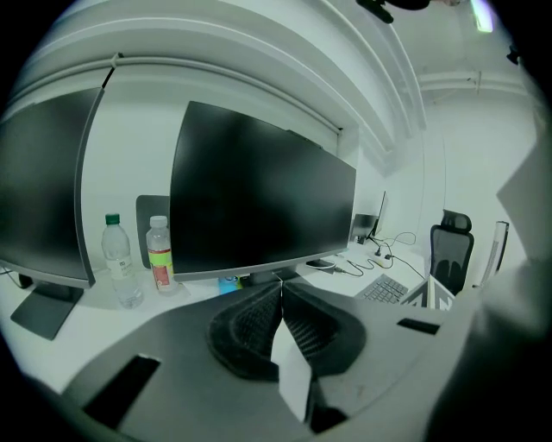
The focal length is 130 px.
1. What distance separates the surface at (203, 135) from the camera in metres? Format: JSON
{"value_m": 0.178}
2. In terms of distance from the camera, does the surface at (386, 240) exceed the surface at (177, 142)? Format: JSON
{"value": true}
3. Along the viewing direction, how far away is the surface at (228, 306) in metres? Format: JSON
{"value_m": 0.063}
